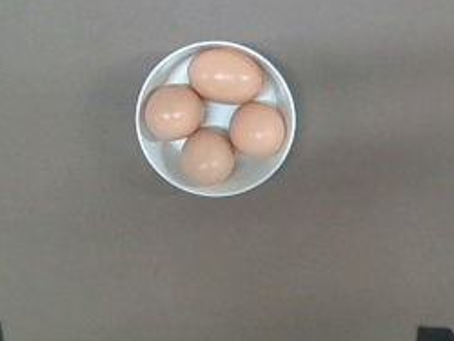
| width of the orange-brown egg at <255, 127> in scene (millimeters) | 43 |
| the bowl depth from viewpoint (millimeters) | 540 |
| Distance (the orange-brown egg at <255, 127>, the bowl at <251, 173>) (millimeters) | 39 |
